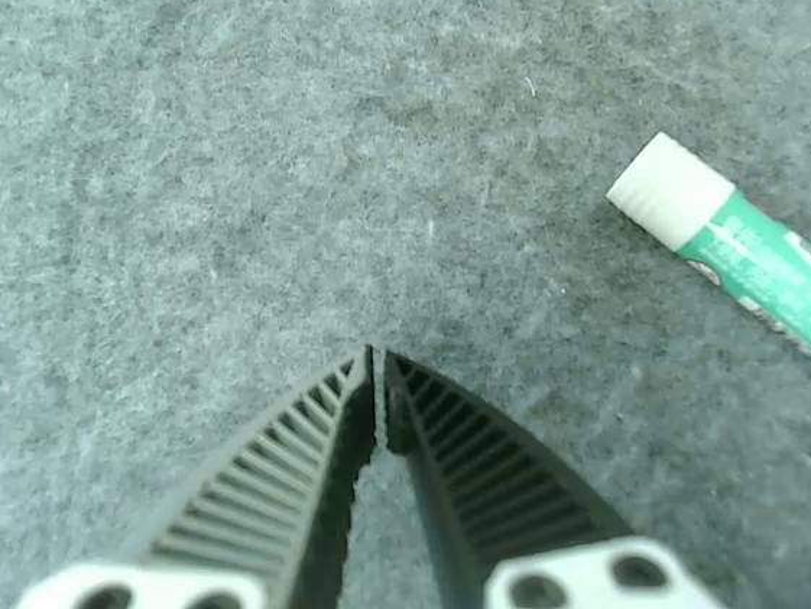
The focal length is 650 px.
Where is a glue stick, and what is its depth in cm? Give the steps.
Pixel: (762, 281)
Edge pixels: (746, 309), (802, 239)
Size in the image = sqrt((802 - 746)^2 + (309 - 239)^2) = 90 px
True size: about 1.9 cm
Depth = focal length * true size / size in the image = 650 * 1.9 / 90 = 13.7 cm
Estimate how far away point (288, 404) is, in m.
0.112
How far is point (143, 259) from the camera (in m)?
0.160
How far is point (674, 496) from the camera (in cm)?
14.5
